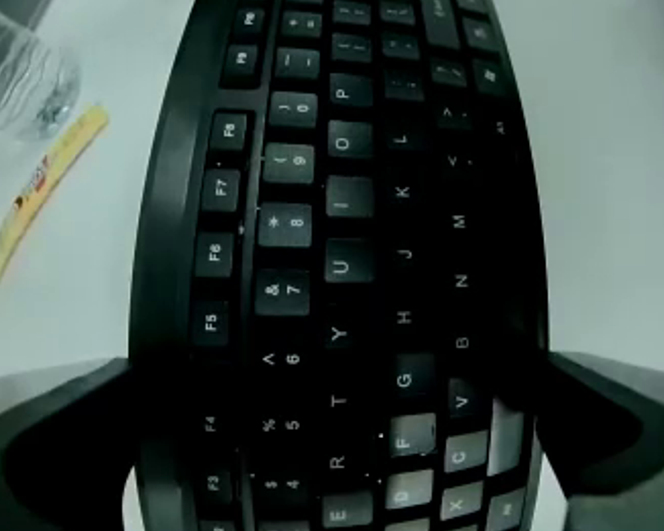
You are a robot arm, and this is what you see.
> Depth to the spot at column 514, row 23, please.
118 millimetres
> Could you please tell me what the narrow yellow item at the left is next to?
The narrow yellow item is next to a clear, transparent object on the pale surface.
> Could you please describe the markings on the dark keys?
The keys are marked with pale letters, numbers and symbols that appear turned sideways.
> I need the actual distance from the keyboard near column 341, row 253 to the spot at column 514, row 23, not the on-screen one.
159 millimetres
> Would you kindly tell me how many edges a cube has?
A cube has 12 edges.
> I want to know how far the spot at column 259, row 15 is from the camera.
99 millimetres
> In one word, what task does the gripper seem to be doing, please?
Grasping
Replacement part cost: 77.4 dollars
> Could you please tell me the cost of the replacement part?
The replacement part costs 77.4 dollars.
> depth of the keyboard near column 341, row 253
104 millimetres
